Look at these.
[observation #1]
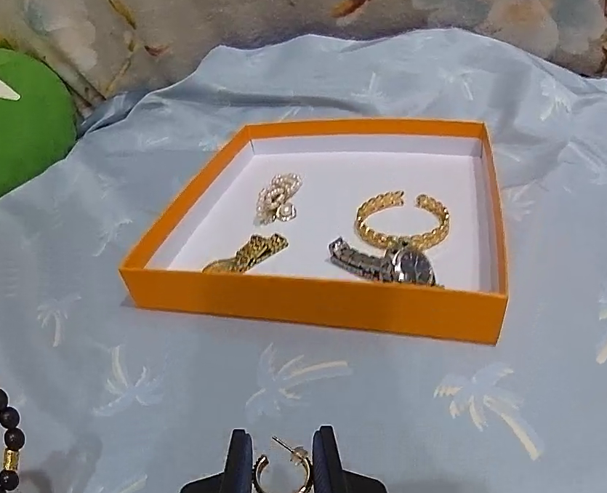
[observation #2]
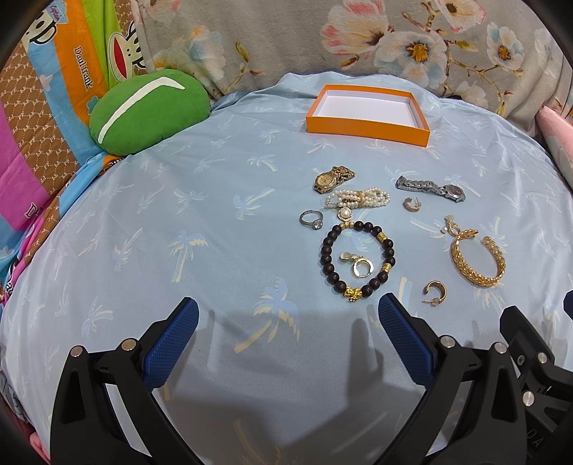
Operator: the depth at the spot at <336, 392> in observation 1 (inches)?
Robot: About 7.4 in.
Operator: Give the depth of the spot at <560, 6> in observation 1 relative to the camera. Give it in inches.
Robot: About 15.1 in.
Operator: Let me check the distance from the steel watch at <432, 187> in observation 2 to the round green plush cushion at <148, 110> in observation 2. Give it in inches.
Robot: About 23.9 in.
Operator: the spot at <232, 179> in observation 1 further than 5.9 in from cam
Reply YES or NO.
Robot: YES.
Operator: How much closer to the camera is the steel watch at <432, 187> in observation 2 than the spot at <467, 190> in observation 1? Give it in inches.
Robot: 4.3 in.
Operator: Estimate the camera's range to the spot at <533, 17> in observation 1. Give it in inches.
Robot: About 16.0 in.
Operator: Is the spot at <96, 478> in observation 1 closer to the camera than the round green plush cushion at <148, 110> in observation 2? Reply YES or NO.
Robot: YES.
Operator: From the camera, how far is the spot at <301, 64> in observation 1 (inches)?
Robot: About 18.5 in.
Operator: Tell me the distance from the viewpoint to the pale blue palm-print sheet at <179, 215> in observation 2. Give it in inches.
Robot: About 8.6 in.
